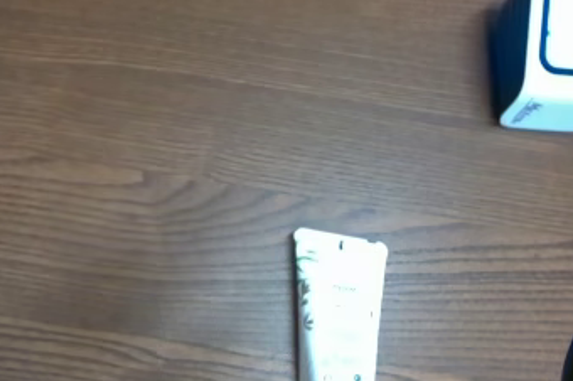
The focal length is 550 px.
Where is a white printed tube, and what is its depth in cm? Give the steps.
Pixel: (337, 260)
Opposite edges: (299, 348), (376, 348)
Size in pixels = 376 - 299 = 77 px
Actual size: about 5.6 cm
Distance = focal length * actual size / size in pixels = 550 * 5.6 / 77 = 40.0 cm
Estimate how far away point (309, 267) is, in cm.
41.3
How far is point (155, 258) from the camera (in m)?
0.416
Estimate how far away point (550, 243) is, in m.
0.452
